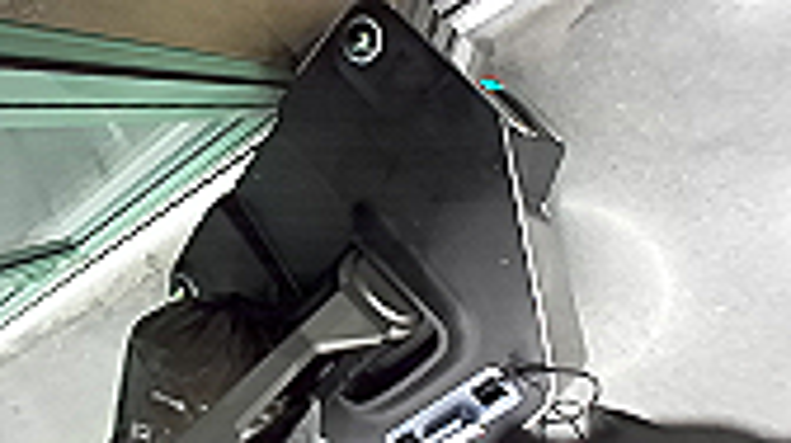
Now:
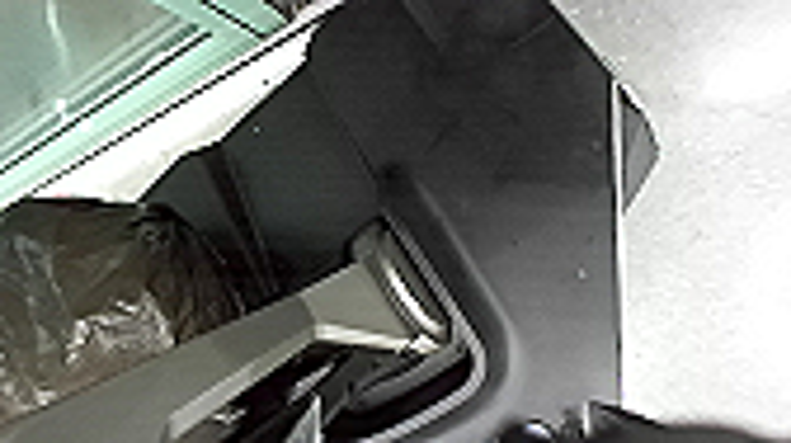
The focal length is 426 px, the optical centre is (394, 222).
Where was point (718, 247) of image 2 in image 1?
[655, 186]
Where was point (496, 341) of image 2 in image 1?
[452, 317]
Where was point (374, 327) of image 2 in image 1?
[355, 333]
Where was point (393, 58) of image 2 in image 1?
[341, 117]
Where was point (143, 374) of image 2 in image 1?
[226, 404]
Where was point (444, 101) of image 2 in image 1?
[385, 146]
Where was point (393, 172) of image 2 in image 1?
[359, 208]
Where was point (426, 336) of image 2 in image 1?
[396, 328]
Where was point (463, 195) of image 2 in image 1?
[412, 216]
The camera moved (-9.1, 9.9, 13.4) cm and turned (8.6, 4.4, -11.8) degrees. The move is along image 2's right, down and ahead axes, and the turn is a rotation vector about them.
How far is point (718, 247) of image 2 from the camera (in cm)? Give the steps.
Match in image 1: (655, 186)
Lens distortion: small
Without the rotation = (655, 186) rotated by (-8.6, -4.4, 11.8) degrees = (609, 299)
Shift in x = 609 − 718 = -109 px
Pixels from centre = 609 − 394 = 215 px
Depth = (focal length × move right − pixels from centre × move ahead) ÷ shift = (426 × (-9.1) − 215 × 13.4) ÷ (-109) = (-3876.6 − 2881) ÷ (-109) = -6757.6 ÷ (-109) = 62.0 cm
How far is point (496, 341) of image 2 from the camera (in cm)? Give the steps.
Match in image 1: (452, 317)
Lens distortion: small
Without the rotation = (452, 317) rotated by (-8.6, -4.4, 11.8) degrees = (393, 393)
Shift in x = 393 − 496 = -103 px
Pixels from centre = 393 − 394 = -1 px
Depth = (focal length × move right − pixels from centre × move ahead) ÷ shift = (426 × (-9.1) − (-1) × 13.4) ÷ (-103) = (-3876.6 − (-13.4)) ÷ (-103) = -3863.2 ÷ (-103) = 37.5 cm
